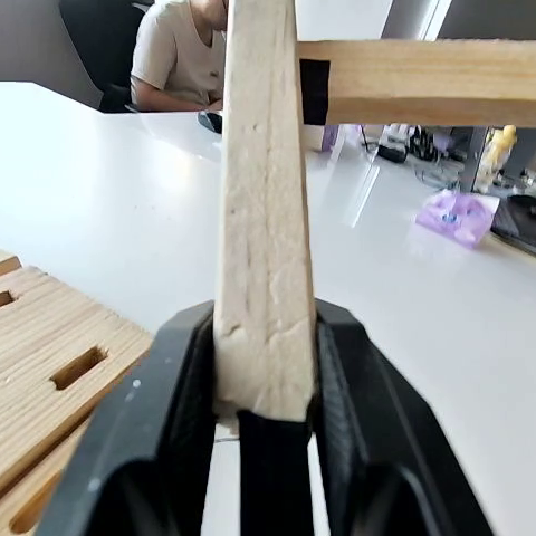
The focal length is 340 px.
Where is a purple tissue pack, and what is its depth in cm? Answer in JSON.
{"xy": [460, 217], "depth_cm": 62.3}
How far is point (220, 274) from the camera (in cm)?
8.5
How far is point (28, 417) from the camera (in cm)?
18.0
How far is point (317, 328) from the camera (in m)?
0.079
